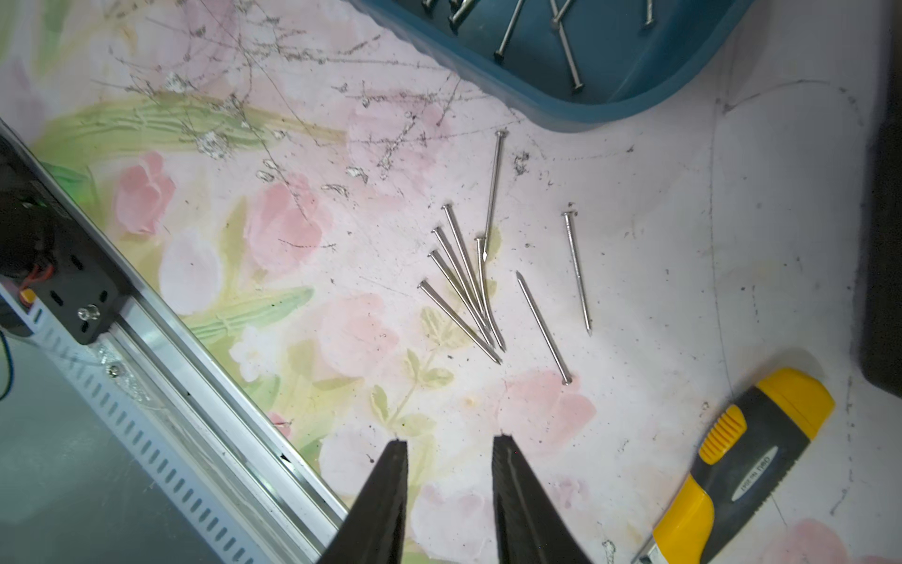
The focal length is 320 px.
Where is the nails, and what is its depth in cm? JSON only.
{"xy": [542, 328], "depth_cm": 20.6}
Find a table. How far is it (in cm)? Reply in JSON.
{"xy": [659, 220], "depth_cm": 18.7}
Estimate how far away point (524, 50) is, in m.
0.186
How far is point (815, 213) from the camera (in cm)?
17.2
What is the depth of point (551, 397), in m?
0.212
